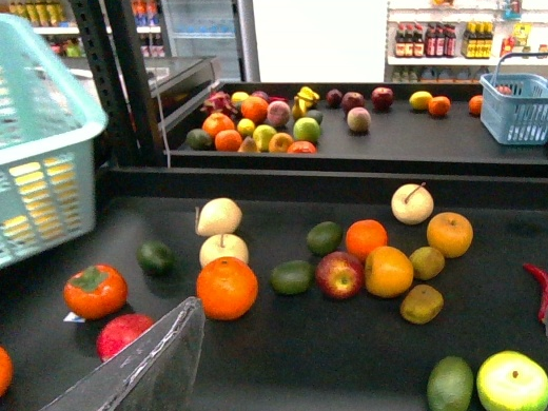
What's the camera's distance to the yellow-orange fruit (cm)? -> Around 69.3 cm
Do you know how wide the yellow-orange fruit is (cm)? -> Around 8.3 cm
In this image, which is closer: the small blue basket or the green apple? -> The green apple
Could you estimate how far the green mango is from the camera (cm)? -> Around 52.0 cm
